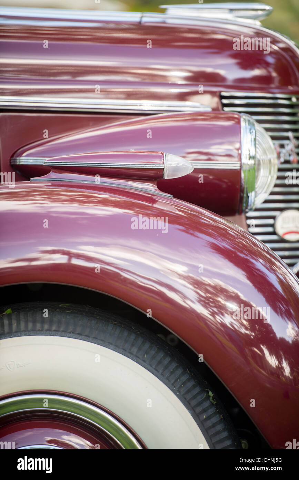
Input: Along its longest axis, how long is the headlight lens? Round it.
Output: 7 inches
